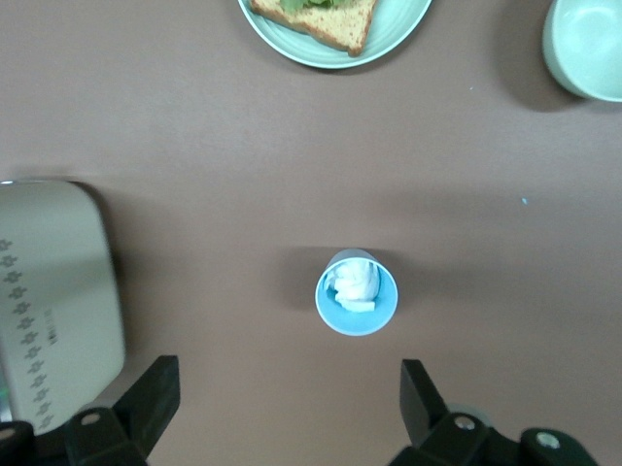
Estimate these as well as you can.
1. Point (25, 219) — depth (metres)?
0.322 m.
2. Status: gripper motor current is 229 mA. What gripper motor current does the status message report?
229 mA
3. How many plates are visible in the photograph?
There is one plate visible.
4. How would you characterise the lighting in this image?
Soft and somewhat dim, with diffuse shadows.
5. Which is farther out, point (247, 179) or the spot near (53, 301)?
Point (247, 179).
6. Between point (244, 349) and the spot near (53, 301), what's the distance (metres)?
0.209 m.
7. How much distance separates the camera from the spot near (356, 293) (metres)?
0.396 m.
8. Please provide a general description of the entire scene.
The view looks down on a plain, greyish-brown surface holding a small blue cup with crumpled white material inside. A pale plate with bread and something green on it is at the top, a pale green bowl-like vessel is at the upper right, and a large whitish object with a column of dark motifs is at the left. Two black gripper fingers extend into view from the bottom edge.
